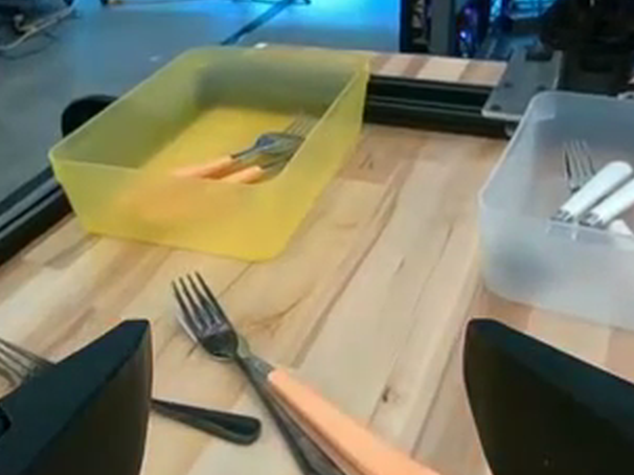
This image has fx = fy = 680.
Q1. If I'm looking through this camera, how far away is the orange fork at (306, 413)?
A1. 0.348 m or so.

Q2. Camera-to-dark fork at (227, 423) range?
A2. The dark fork at (227, 423) sits about 0.353 m away.

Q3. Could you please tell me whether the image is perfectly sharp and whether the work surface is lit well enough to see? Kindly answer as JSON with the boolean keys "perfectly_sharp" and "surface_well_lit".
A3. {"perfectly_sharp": false, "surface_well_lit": true}

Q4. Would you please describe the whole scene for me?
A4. Several forks lie on a light wooden work surface, with dark gripper fingers showing at the bottom of the view. Behind them are two open plastic containers: a yellow one holding orange-handled cutlery and a clear one holding white-handled cutlery. The background shows a grey floor with a bluish glow and some dark equipment.

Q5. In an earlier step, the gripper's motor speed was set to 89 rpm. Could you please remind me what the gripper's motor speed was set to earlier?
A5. 89 rpm

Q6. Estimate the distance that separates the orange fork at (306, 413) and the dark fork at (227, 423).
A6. roughly 0.042 m

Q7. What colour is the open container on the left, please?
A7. Yellow

